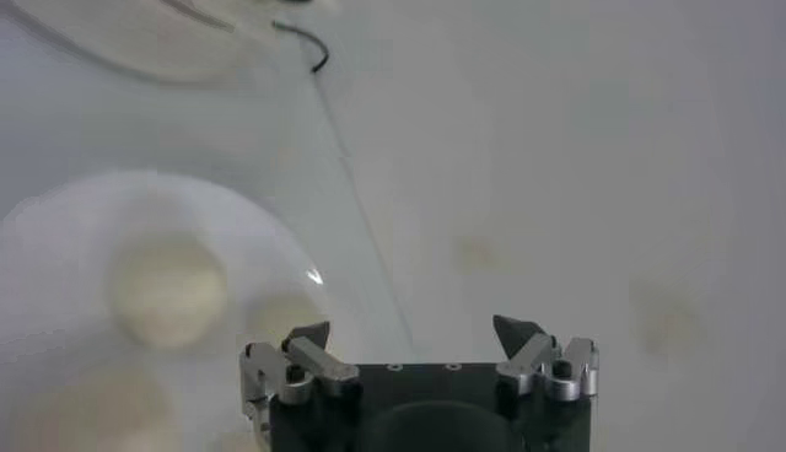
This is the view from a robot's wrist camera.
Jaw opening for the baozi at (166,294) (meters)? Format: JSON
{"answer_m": 0.083}
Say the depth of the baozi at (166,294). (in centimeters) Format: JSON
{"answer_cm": 30.1}
